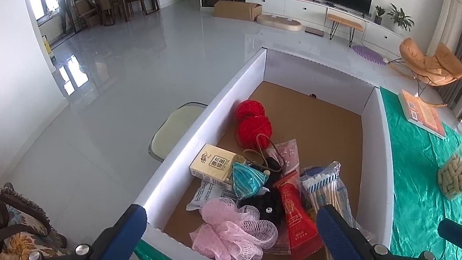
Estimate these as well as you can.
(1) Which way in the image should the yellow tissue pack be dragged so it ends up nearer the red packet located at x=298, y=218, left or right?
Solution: Right
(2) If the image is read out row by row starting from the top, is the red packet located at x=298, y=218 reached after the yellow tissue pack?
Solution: Yes
